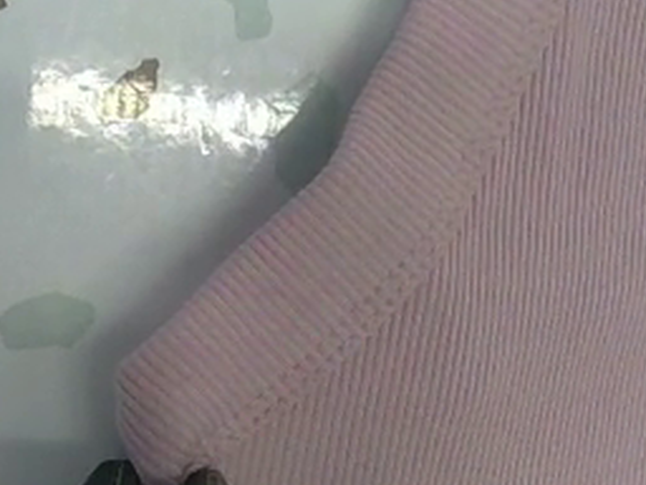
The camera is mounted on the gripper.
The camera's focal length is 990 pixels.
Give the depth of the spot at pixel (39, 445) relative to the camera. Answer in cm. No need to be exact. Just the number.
14

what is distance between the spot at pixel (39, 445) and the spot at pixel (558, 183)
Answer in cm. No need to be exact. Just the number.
9

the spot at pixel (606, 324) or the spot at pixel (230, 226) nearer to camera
spot at pixel (230, 226)

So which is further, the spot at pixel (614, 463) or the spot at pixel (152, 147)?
spot at pixel (614, 463)

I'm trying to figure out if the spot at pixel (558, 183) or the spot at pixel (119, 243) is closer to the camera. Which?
spot at pixel (119, 243)

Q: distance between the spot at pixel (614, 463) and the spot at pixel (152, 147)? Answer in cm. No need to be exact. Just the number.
10

